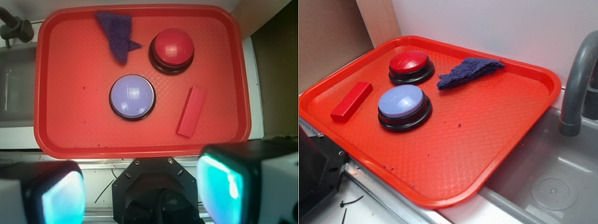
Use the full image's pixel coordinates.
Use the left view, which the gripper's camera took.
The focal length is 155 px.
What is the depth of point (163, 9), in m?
0.302
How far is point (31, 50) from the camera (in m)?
0.325
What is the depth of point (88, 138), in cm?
29.1
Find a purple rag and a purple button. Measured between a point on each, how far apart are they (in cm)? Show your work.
Purple rag: pixel (117, 32), depth ≈ 28.9 cm
Purple button: pixel (133, 96), depth ≈ 27.3 cm
Offset in the image plane ≈ 12.9 cm
Depth offset = 28.9 − 27.3 = 1.6 cm
Total distance = √(offset in the image plane² + depth offset²) = √(12.9² + 1.6²) = 13.0 cm
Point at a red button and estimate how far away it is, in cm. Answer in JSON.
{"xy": [174, 46], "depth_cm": 26.6}
